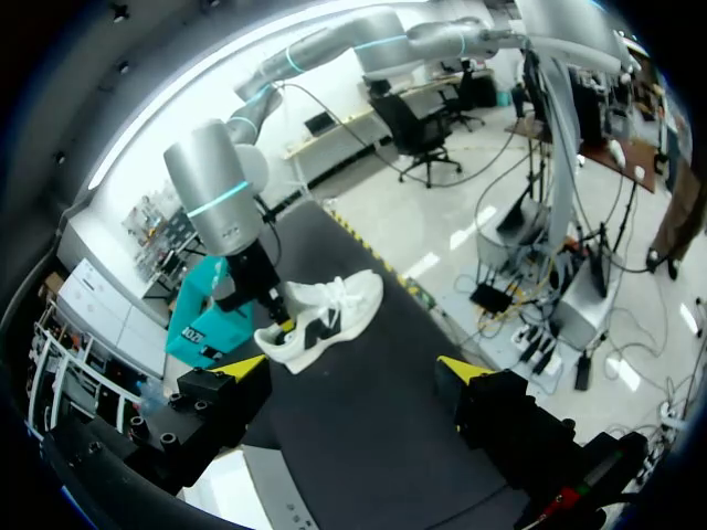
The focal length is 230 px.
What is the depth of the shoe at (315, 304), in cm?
46.7
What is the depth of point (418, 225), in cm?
176.9
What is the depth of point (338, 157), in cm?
326.5
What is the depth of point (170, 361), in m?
2.267
